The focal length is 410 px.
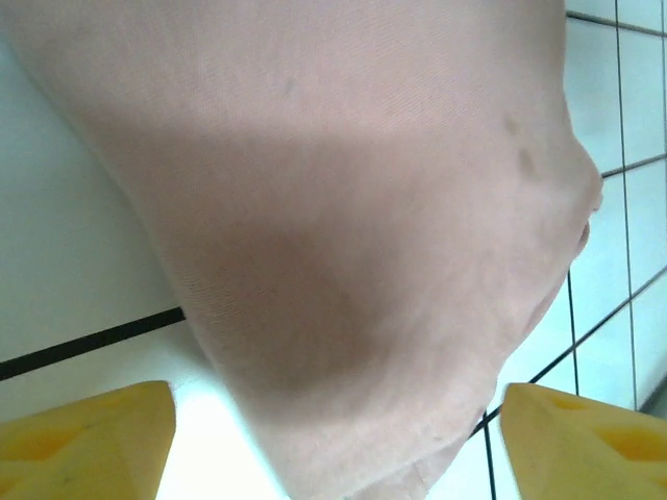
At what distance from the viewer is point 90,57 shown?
92 millimetres

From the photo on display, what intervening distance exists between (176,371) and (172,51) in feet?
0.269

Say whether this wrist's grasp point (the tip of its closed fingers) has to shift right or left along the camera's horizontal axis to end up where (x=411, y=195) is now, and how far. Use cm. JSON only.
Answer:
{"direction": "right", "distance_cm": 2.7}

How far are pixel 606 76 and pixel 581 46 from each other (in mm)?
40

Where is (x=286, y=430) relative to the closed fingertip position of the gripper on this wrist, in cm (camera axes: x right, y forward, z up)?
(-1.5, 2.7, -1.8)

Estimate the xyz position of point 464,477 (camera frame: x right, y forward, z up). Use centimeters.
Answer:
(6.2, 19.2, -10.6)

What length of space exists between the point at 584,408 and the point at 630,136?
0.308m

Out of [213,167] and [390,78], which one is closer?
[213,167]

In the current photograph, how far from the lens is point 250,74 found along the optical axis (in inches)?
4.43

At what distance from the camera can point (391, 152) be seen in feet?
0.462

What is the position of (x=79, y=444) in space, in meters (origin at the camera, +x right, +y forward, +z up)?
(-0.040, 0.065, -0.031)

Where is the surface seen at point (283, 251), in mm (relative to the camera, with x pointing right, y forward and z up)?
(-14, 118, 0)

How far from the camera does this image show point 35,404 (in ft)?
0.297

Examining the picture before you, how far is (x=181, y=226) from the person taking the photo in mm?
104

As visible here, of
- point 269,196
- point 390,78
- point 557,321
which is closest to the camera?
point 269,196

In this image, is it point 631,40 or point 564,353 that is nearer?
point 564,353

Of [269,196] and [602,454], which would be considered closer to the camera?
[602,454]

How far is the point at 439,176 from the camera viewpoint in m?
0.154

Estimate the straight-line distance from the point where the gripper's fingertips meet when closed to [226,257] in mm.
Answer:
47

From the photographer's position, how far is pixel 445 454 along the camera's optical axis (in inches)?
6.73

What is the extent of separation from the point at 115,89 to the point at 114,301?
50mm

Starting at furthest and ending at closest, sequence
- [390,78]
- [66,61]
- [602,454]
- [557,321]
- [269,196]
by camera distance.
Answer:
[557,321] → [390,78] → [269,196] → [66,61] → [602,454]

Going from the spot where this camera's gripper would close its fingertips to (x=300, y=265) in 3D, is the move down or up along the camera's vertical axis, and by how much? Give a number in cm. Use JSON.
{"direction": "up", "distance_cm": 3.0}

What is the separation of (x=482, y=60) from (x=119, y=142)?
14.6 centimetres

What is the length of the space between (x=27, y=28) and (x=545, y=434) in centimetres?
13.4

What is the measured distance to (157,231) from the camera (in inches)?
4.00

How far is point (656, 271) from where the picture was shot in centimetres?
35.1
